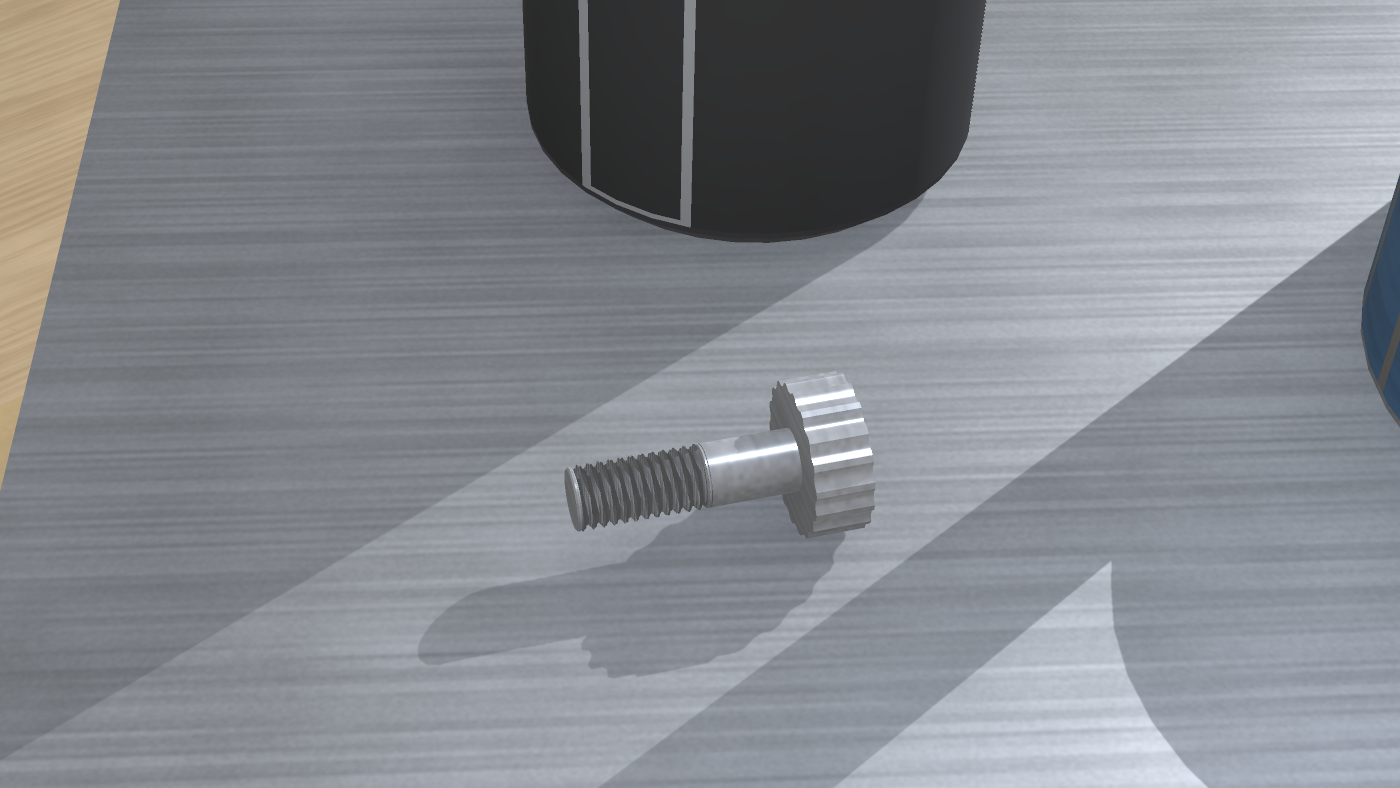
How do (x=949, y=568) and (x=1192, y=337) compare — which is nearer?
(x=949, y=568)

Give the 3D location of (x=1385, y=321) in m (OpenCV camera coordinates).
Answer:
(0.087, -0.009, 0.274)

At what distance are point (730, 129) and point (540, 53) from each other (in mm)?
32

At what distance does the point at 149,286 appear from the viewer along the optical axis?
11.57 inches

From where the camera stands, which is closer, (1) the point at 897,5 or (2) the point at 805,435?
(2) the point at 805,435

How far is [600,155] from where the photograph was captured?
0.297m

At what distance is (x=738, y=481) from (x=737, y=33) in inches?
2.36

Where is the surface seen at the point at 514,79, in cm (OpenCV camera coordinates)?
(-2.8, -4.8, 33.1)

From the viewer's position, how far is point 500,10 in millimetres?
344

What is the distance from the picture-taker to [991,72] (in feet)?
1.098

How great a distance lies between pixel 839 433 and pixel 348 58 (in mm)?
123

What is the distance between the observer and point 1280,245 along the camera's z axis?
30.5 centimetres

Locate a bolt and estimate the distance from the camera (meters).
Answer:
(775, 462), 0.254 meters

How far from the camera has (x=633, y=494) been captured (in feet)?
0.826

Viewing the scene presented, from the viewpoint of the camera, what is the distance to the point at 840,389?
254mm

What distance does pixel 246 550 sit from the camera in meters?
0.259

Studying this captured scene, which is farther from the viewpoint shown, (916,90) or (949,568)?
(916,90)

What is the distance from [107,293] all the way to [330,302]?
0.030 m
